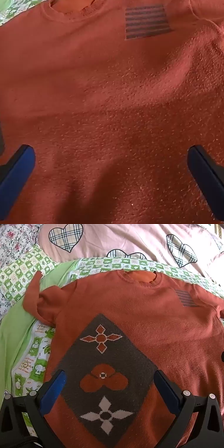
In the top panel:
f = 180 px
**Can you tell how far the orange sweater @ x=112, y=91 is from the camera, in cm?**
21.5 centimeters.

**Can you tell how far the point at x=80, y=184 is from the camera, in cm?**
16.5 centimeters.

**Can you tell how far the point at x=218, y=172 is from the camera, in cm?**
7.6 centimeters.

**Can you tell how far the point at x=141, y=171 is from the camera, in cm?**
16.0 centimeters.

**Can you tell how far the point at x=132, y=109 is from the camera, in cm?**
20.1 centimeters.

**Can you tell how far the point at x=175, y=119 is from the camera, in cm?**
17.8 centimeters.

